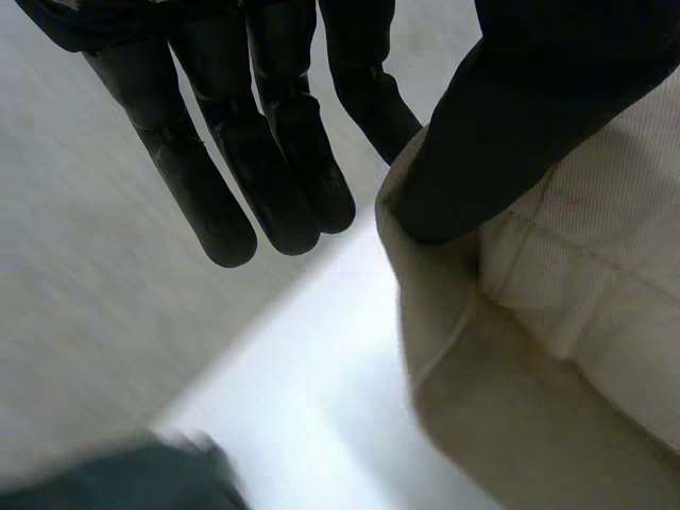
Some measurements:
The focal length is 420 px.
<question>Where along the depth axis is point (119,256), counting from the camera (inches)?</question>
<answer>approx. 22.2 inches</answer>
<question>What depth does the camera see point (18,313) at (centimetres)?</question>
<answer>approx. 52.5 centimetres</answer>
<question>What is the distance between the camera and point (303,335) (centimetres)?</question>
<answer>approx. 53.0 centimetres</answer>
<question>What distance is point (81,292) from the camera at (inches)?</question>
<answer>approx. 21.7 inches</answer>
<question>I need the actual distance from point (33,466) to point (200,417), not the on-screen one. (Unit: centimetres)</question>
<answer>approx. 23.3 centimetres</answer>
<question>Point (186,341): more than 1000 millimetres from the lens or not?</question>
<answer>no</answer>
